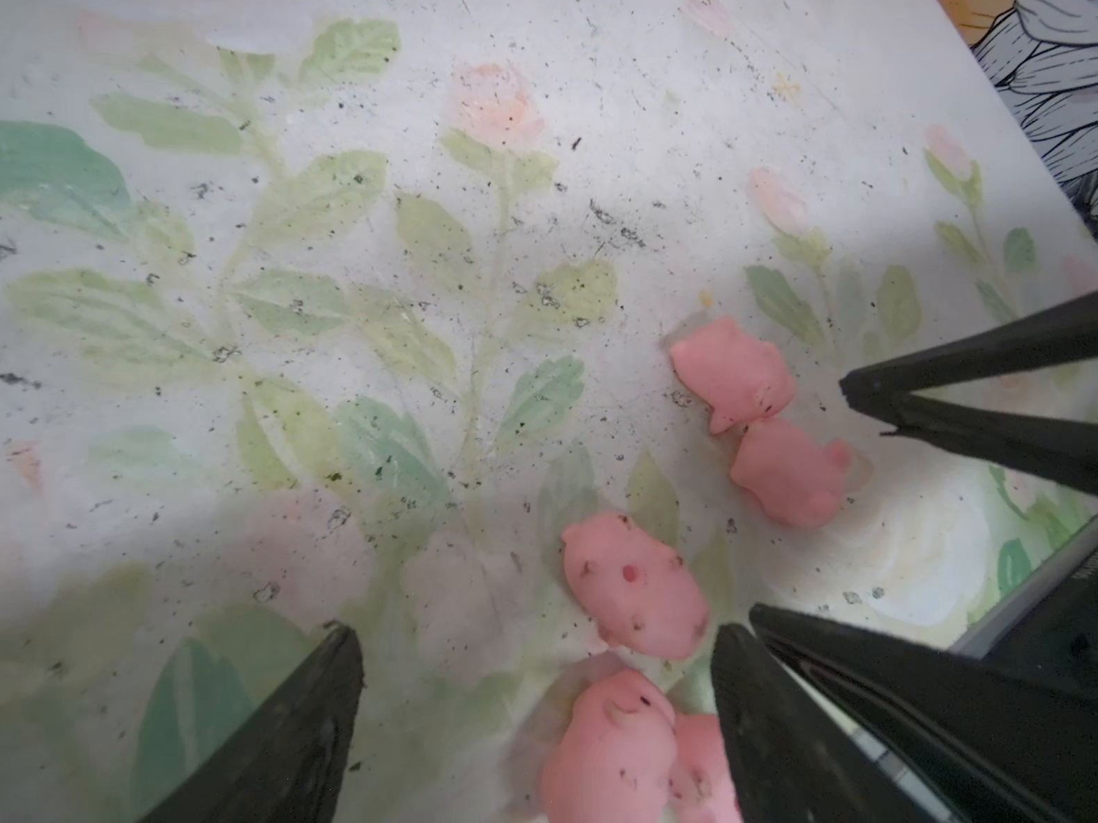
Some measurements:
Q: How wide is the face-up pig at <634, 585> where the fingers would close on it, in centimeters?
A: Approximately 3.2 centimeters.
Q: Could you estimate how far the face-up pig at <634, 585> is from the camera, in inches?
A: Somewhere near 5.6 inches.
